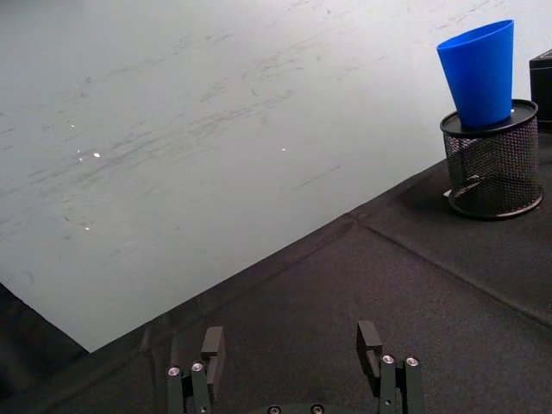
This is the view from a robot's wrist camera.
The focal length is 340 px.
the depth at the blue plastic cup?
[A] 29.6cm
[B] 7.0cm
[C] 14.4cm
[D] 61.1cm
A

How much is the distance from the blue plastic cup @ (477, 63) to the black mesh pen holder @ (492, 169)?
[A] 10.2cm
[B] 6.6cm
A

